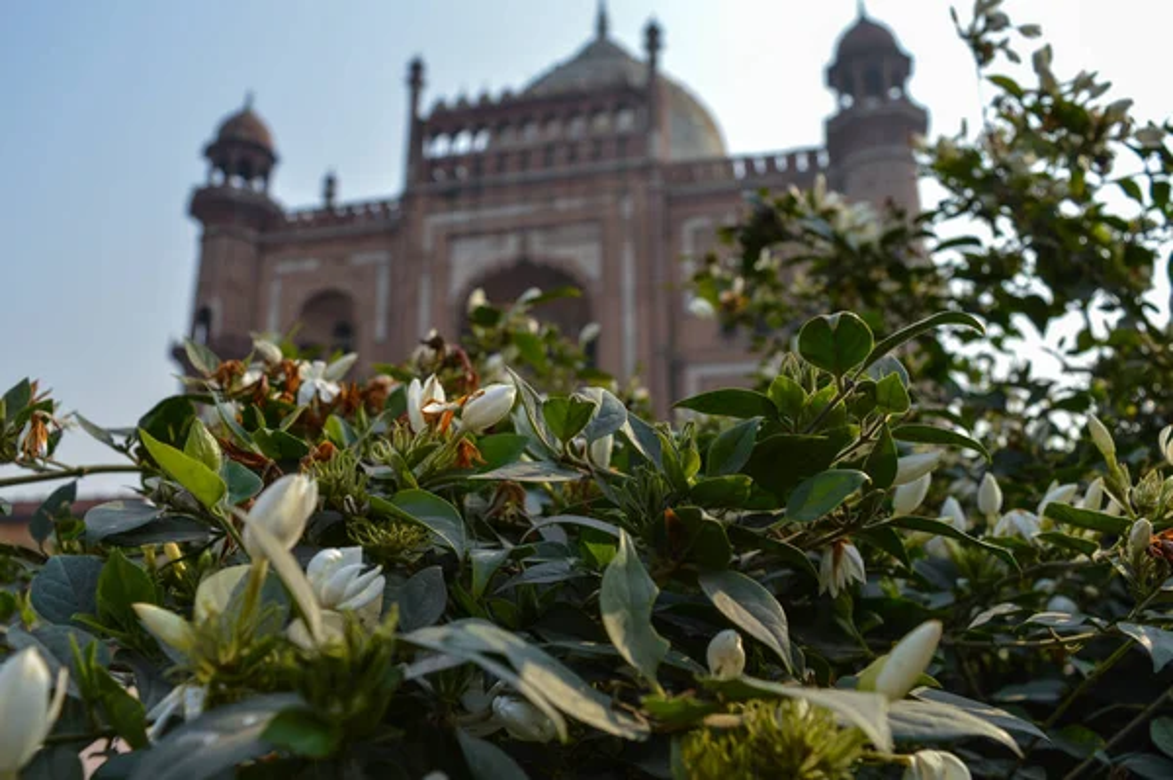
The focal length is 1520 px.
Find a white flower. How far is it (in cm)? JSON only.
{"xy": [282, 511], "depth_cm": 31.2}
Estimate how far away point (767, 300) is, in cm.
37.6
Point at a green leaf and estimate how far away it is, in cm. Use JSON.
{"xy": [530, 675], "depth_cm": 30.9}
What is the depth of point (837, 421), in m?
0.319
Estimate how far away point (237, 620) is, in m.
0.311
